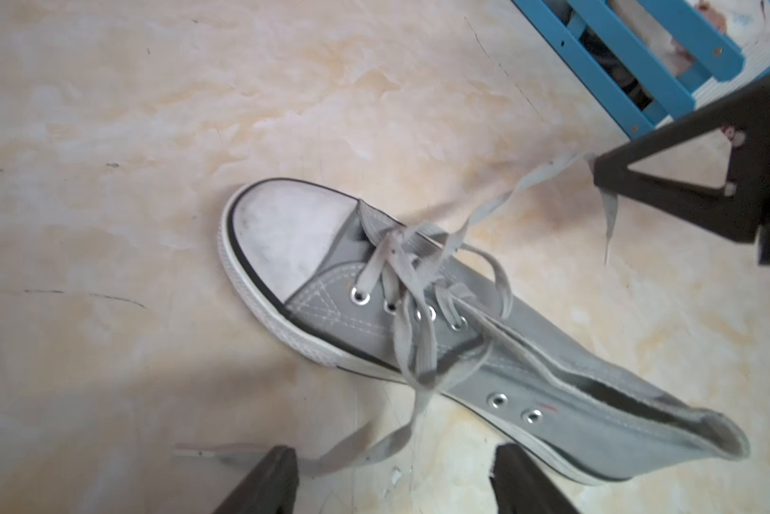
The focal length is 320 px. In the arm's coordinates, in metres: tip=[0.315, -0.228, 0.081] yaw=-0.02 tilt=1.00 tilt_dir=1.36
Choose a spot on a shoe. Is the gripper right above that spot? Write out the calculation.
Shoe: pixel (354, 284)
Spot straight below the gripper: (351, 467)
Error right in the picture ≈ -0.010 m
Error up in the picture ≈ 0.068 m
Picture right, in the arm's axes = (cos(yaw), sin(yaw)) = (cos(-0.02), sin(-0.02)) = (1.000, -0.020)
Picture up, in the arm's axes = (-sin(yaw), cos(yaw)) = (0.020, 1.000)
Move = error right × picture right + error up × picture up = -0.010 × (1.000, -0.020) + 0.068 × (0.020, 1.000) = (-0.009, 0.068) m
Target = tip + move = (0.315, -0.228) + (-0.009, 0.068) = (0.306, -0.160) m
Distance to move = √((-0.009)² + 0.068²) = 0.069 m
Lined up (within 0.02 m)? 0.069 ≥ 0.02, so no
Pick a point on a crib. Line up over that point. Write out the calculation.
Crib: pixel (725, 66)
Spot straight below the gripper: (351, 467)
Error right in the picture ≈ 0.309 m
Error up in the picture ≈ 0.301 m
Picture right, in the arm's axes = (cos(yaw), sin(yaw)) = (cos(-0.02), sin(-0.02)) = (1.000, -0.020)
Picture up, in the arm's axes = (-sin(yaw), cos(yaw)) = (0.020, 1.000)
Move = error right × picture right + error up × picture up = 0.309 × (1.000, -0.020) + 0.301 × (0.020, 1.000) = (0.315, 0.295) m
Target = tip + move = (0.315, -0.228) + (0.315, 0.295) = (0.630, 0.067) m
Distance to move = √(0.315² + 0.295²) = 0.432 m
Already lined up (within 0.02 m)? 0.432 ≥ 0.02, so no
